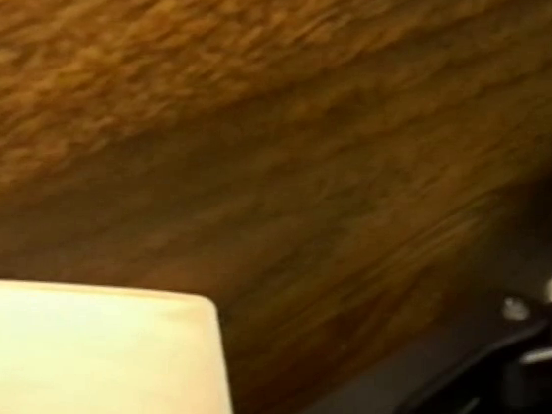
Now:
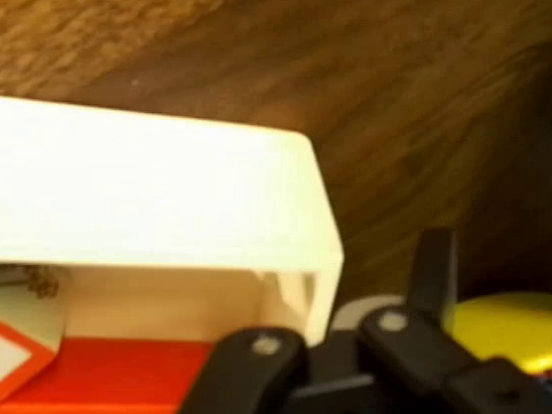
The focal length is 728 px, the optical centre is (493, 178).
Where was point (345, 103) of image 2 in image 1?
[263, 258]
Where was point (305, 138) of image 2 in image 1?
[208, 303]
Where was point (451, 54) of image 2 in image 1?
[398, 199]
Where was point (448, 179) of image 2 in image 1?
[387, 340]
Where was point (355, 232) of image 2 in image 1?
[269, 407]
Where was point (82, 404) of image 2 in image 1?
out of view
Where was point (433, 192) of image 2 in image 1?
[368, 355]
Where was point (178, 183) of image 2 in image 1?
[21, 396]
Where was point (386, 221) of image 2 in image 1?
[309, 392]
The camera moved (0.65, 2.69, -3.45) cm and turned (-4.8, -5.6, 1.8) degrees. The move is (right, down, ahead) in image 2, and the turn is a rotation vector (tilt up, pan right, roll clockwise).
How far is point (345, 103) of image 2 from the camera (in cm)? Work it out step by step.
Match in image 1: (263, 258)
Lens distortion: small
Without the rotation = (263, 258) rotated by (4.8, 5.6, -1.8) degrees = (342, 201)
Shift in y = 201 − 103 = 98 px
Pixels from centre = 201 − 178 = 23 px
Depth = (focal length × move down − pixels from centre × move ahead) ÷ shift = (728 × 2.69 − 23 × (-3.45)) ÷ 98 = (1958.32 − (-79.35)) ÷ 98 = 2037.67 ÷ 98 = 20.8 cm
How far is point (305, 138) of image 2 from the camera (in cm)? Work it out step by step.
Match in image 1: (208, 303)
Lens distortion: small
Without the rotation = (208, 303) rotated by (4.8, 5.6, -1.8) degrees = (293, 245)
Shift in y = 245 − 138 = 107 px
Pixels from centre = 245 − 178 = 67 px
Depth = (focal length × move down − pixels from centre × move ahead) ÷ shift = (728 × 2.69 − 67 × (-3.45)) ÷ 107 = (1958.32 − (-231.15)) ÷ 107 = 2189.47 ÷ 107 = 20.5 cm
